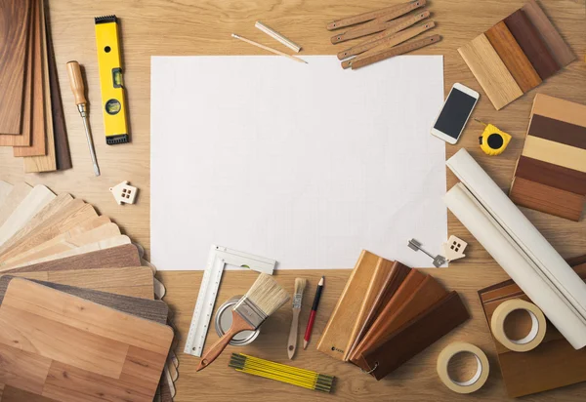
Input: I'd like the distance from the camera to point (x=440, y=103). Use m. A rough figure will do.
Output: Roughly 1.69 m.
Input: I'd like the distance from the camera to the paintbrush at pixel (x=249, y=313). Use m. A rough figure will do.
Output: Roughly 1.56 m.
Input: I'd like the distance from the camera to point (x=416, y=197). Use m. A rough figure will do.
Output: Roughly 1.67 m.
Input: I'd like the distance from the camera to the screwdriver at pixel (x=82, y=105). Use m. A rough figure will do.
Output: Roughly 1.65 m.
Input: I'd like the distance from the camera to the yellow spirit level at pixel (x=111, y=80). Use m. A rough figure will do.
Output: Roughly 1.66 m.
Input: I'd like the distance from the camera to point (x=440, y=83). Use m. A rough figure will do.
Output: Roughly 1.69 m.
